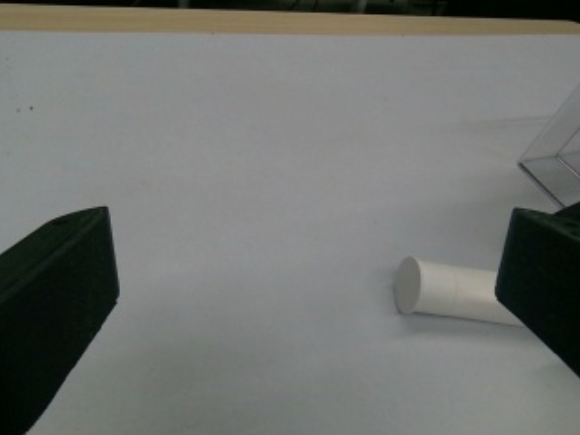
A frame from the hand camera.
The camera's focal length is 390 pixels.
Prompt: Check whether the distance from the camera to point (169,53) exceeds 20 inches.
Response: No.

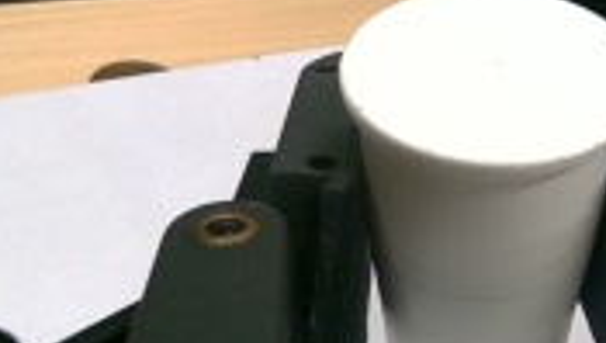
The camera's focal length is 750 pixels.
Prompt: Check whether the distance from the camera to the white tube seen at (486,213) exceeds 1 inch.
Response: Yes.

